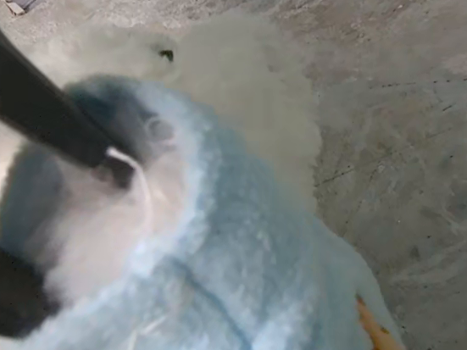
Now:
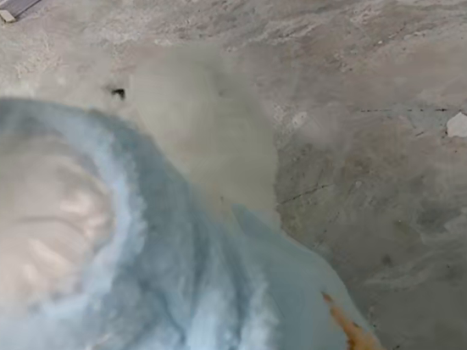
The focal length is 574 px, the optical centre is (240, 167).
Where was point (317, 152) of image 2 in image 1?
[336, 134]
